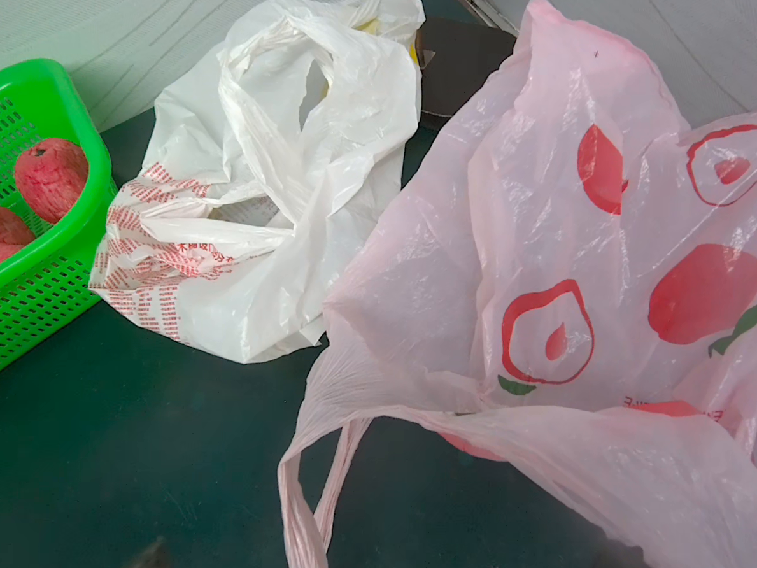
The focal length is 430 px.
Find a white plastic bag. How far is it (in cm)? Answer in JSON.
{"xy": [244, 218], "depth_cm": 32.6}
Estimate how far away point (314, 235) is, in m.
0.292
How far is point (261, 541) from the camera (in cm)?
28.4
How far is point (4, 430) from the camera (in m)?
0.364
